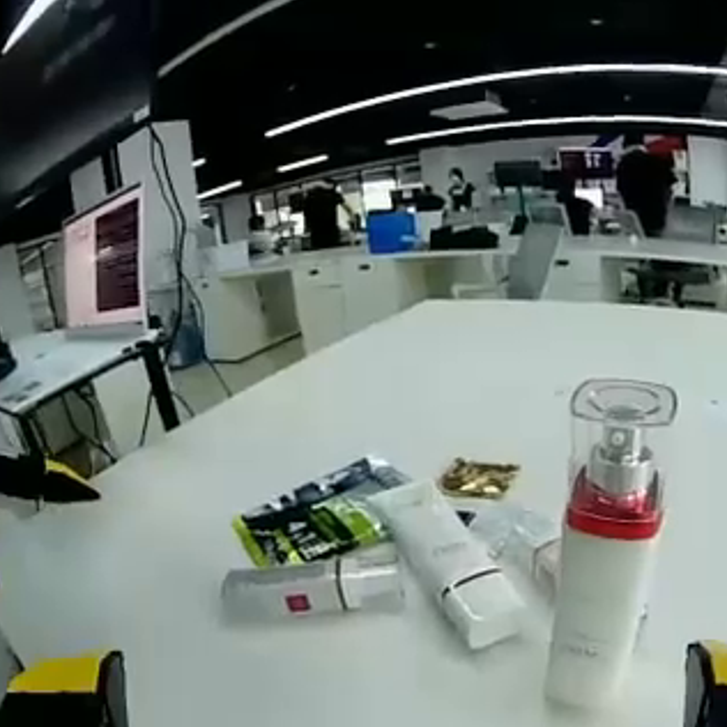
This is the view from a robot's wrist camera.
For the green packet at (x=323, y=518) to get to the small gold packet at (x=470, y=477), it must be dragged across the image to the right.
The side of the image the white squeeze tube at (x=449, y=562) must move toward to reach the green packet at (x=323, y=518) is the left.
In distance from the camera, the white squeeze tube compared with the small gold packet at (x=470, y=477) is closer.
